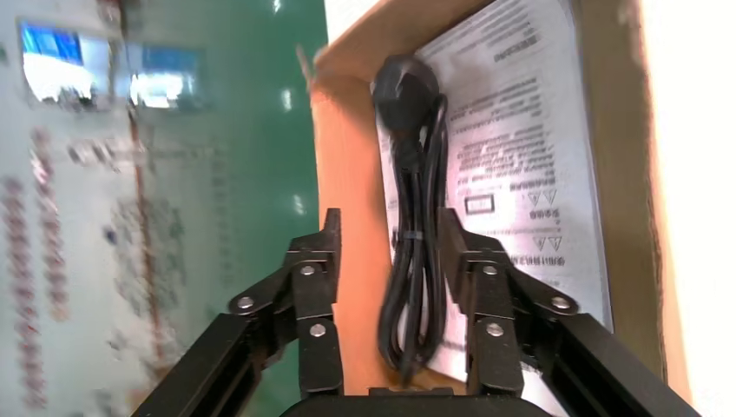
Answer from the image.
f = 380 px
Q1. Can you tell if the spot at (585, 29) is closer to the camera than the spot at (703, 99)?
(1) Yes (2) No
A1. 2

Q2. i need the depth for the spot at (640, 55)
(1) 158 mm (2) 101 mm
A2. 1

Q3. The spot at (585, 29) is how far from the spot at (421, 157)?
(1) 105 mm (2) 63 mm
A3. 1

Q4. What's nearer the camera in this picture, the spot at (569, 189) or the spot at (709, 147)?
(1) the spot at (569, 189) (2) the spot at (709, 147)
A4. 2

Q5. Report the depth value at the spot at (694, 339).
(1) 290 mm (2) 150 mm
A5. 2

